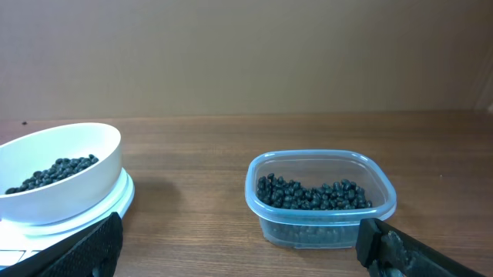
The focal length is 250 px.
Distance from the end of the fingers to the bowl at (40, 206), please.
About 27.2 centimeters
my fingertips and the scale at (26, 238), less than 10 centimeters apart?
Nope
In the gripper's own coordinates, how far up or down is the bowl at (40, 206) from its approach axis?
Down 10.2 centimeters
